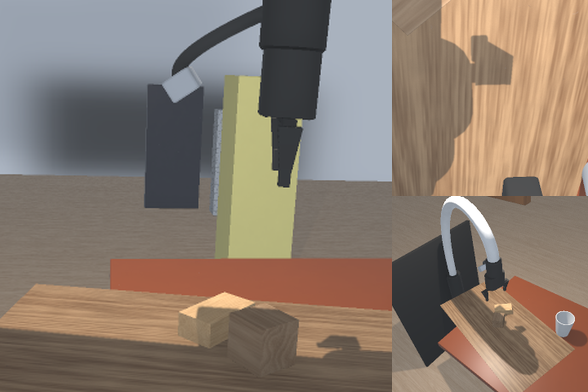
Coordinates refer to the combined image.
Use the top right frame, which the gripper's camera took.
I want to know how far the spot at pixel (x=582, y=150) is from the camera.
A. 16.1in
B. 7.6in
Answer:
A. 16.1in
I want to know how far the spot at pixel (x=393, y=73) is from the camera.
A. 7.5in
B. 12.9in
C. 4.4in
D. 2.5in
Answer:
B. 12.9in
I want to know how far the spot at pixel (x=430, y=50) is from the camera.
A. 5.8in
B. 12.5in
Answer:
B. 12.5in
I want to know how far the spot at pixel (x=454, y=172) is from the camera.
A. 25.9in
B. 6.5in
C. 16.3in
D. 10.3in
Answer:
C. 16.3in
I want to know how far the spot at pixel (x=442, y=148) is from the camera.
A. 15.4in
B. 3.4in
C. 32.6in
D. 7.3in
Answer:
A. 15.4in
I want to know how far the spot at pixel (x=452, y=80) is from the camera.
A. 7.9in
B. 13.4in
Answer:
B. 13.4in
